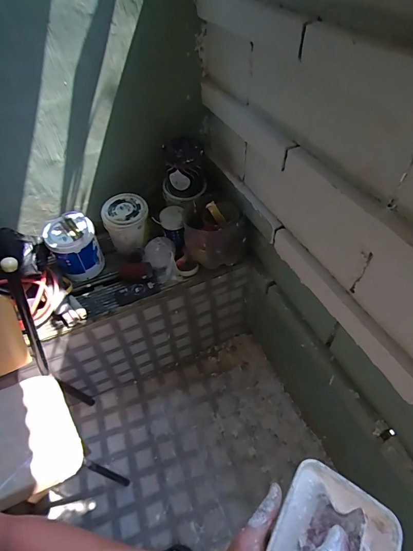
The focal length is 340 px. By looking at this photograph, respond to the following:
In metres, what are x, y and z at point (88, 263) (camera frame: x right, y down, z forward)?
(-0.453, -0.044, 1.311)

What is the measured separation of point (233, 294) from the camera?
150.4 centimetres

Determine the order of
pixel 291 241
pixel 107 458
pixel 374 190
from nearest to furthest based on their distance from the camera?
pixel 374 190, pixel 291 241, pixel 107 458

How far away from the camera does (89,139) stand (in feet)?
3.95

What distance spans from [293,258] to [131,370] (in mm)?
918

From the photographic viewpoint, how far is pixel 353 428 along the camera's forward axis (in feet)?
3.46

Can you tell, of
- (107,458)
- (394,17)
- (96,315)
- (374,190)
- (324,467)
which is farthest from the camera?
(107,458)

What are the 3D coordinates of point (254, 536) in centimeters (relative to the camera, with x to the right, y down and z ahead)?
(4.6, 25.1, 32.7)

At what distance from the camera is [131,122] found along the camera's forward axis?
1.21 meters

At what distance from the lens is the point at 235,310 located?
1609mm

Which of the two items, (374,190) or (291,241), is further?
(291,241)

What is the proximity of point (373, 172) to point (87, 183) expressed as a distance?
1.04 meters

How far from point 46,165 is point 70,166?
0.08 m

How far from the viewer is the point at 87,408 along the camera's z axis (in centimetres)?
152.8

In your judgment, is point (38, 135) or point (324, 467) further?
point (38, 135)

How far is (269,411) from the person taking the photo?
1.53 meters

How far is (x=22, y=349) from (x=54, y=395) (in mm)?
196

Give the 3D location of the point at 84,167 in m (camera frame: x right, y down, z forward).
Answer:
(-0.461, -0.409, 1.288)

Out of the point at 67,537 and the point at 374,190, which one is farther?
the point at 374,190

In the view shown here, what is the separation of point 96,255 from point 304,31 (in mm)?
982

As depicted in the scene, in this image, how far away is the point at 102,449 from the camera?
56.68 inches

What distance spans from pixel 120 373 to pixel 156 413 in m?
0.24

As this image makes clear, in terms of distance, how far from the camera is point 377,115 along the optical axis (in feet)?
2.31
